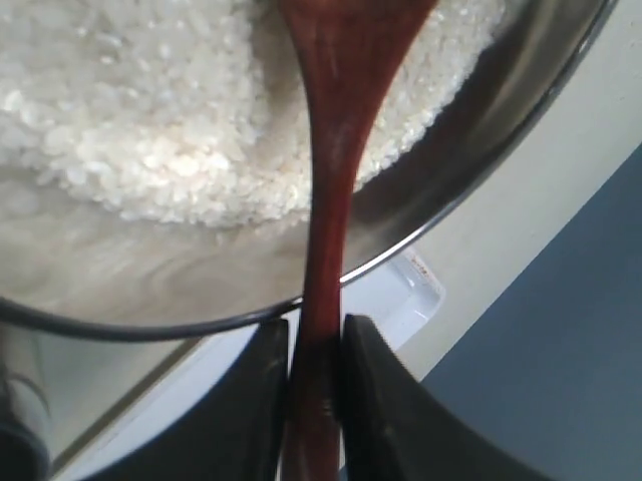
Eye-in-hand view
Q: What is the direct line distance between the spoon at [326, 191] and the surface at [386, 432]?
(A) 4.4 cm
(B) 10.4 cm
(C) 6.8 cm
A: A
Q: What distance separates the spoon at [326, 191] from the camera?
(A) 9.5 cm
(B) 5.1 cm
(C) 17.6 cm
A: A
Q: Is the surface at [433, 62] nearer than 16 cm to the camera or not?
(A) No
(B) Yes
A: B
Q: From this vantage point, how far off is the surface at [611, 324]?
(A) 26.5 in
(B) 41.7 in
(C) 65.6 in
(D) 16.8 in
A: D
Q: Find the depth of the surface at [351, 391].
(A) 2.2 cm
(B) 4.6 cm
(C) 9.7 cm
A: C
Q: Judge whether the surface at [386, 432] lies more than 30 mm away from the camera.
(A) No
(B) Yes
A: B
